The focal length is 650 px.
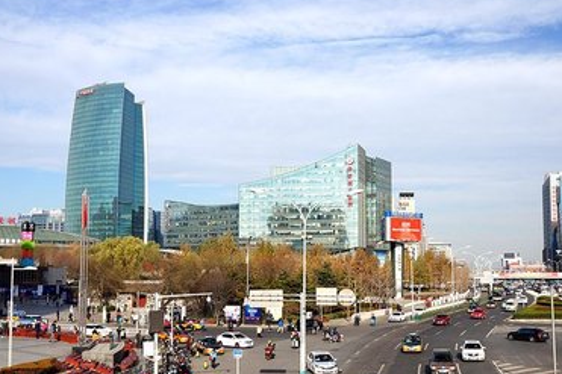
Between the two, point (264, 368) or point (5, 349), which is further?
point (5, 349)

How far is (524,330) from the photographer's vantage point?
6088 cm

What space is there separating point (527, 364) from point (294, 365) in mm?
17017

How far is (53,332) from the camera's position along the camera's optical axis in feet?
222

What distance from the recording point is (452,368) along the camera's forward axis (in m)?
39.7

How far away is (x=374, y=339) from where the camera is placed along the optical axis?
214ft

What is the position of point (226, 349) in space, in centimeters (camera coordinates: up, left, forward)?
(-1457, 484, 5761)

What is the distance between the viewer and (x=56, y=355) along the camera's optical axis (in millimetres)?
51971

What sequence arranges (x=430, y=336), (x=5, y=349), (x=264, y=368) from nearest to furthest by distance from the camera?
(x=264, y=368) < (x=5, y=349) < (x=430, y=336)

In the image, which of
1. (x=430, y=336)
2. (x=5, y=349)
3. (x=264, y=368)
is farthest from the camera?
(x=430, y=336)

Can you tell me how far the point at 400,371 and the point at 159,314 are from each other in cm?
1681

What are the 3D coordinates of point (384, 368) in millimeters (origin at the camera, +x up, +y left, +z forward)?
(-12893, -7308, 44718)

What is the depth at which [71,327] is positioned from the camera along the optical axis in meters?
76.4

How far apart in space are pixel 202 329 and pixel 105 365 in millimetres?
36076

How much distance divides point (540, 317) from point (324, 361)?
45.3 meters

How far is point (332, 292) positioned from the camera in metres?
56.4

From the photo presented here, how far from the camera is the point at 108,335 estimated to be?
62626mm

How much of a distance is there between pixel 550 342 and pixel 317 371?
27878 mm

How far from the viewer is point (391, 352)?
54.7 m

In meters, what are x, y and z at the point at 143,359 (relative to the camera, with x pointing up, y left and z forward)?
(-12.83, 10.15, 47.95)

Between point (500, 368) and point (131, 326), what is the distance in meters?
46.1
